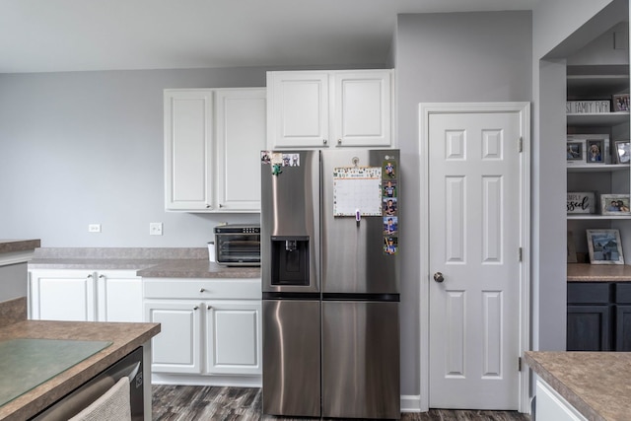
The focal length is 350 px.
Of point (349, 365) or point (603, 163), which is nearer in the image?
point (349, 365)

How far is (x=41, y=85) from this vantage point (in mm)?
3338

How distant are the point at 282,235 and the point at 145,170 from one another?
1827 millimetres

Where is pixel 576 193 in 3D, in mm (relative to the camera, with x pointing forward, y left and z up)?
(2734, -2032, 131)

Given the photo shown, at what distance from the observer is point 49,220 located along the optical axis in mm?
3342

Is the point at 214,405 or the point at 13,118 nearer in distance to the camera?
the point at 214,405

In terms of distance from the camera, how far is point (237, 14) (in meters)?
2.32

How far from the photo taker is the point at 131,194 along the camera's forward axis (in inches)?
130

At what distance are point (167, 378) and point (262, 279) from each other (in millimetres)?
1277

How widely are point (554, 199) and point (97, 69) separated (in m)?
3.90

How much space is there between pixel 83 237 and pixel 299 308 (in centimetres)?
239

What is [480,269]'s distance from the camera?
231 cm

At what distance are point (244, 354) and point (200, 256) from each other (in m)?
1.06

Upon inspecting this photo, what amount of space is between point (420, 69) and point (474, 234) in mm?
1144

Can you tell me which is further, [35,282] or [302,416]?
[35,282]

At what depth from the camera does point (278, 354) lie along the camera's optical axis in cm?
223

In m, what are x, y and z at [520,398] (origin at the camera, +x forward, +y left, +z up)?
(2.29, -1.33, -1.23)

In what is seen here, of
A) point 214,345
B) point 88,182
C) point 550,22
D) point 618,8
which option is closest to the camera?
point 618,8

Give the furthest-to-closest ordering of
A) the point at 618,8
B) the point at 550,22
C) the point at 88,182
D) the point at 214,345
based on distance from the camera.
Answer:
1. the point at 88,182
2. the point at 214,345
3. the point at 550,22
4. the point at 618,8

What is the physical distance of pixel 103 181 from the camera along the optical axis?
3314 millimetres

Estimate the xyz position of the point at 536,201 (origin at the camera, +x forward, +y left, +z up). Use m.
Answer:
(2.23, -1.40, 0.06)

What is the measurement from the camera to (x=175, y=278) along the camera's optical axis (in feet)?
8.54

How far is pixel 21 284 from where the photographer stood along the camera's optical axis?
1.38 meters
